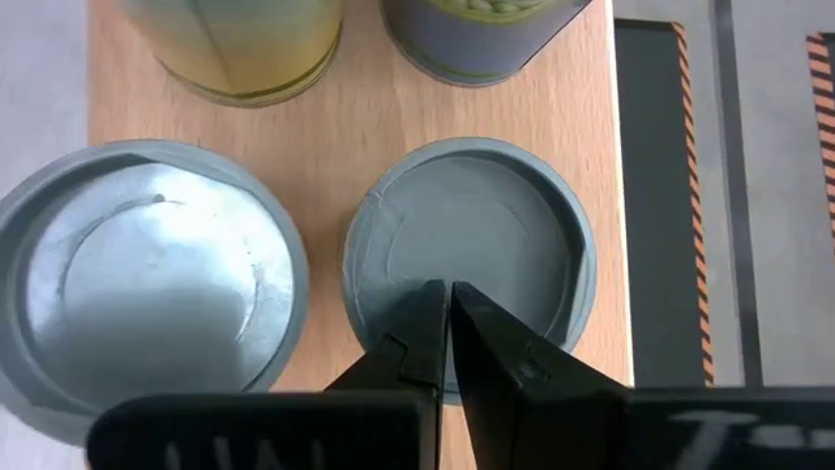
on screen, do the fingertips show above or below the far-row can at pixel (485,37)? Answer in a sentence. The fingertips appear below the far-row can at pixel (485,37) in the picture.
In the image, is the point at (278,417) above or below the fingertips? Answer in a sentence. The point at (278,417) appears below the fingertips in the image.
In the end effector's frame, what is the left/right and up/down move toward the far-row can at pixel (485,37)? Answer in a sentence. Relative to where the gripper currently aims, the far-row can at pixel (485,37) lies 0.4 inches right and 2.7 inches up.
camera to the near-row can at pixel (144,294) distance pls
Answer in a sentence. From the lens, the near-row can at pixel (144,294) is about 3.8 inches away.
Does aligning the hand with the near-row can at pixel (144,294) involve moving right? no
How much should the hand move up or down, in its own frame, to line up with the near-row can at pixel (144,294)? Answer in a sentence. In the end effector frame, the vertical misalignment between the approach axis and the near-row can at pixel (144,294) is 0.4 inches up.
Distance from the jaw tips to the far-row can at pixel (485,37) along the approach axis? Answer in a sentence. Looking down the gripper's axis, the fingertips are behind the far-row can at pixel (485,37) by 2.3 inches.
